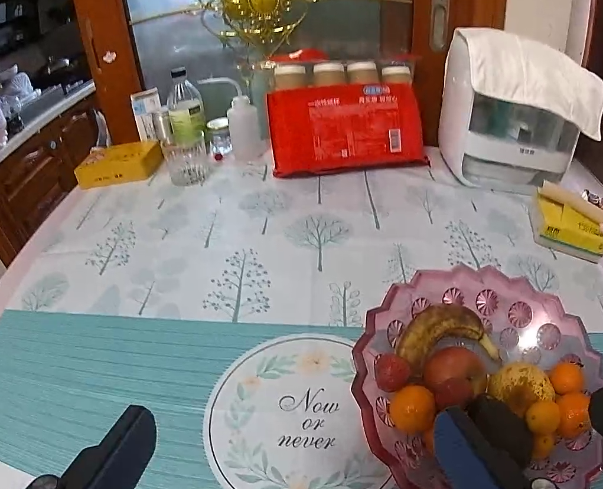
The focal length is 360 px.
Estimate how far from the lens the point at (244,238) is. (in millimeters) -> 525 mm.
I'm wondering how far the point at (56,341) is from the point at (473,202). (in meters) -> 0.689 m.
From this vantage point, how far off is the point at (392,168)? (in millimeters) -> 673 mm.
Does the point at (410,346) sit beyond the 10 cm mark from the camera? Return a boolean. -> True
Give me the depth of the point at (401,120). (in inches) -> 24.5 in.
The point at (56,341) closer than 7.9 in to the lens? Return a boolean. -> False
